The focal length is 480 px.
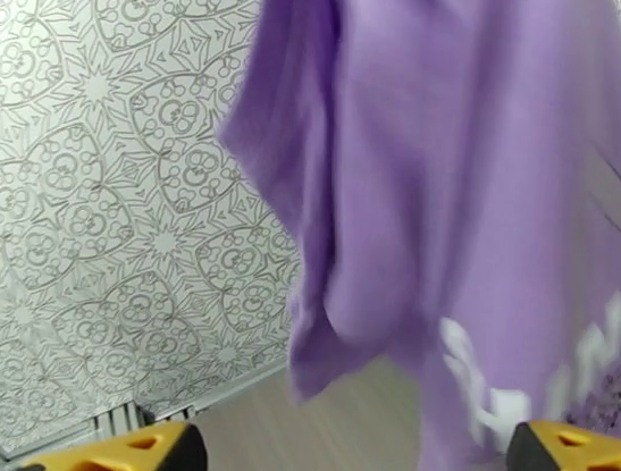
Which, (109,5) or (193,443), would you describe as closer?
(193,443)

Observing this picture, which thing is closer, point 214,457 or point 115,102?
point 115,102

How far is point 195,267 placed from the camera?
1.987ft

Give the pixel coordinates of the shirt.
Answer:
(458, 146)

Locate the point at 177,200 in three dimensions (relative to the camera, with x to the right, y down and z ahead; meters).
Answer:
(-0.159, -0.040, 0.556)

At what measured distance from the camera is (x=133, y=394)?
0.658 m

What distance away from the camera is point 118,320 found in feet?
1.954

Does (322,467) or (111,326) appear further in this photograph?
(111,326)

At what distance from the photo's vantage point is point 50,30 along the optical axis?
0.407 meters

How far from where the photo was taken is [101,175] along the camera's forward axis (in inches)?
19.84

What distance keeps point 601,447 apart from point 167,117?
514 mm

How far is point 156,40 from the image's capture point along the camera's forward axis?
0.459 meters

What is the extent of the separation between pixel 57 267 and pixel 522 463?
1.879 ft

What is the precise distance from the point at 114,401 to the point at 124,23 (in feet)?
1.727

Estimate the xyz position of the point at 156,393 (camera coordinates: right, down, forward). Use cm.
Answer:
(-24.0, 24.0, 67.3)

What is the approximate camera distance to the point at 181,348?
2.144 ft

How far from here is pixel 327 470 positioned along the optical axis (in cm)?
50.5

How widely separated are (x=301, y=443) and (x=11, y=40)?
0.568m
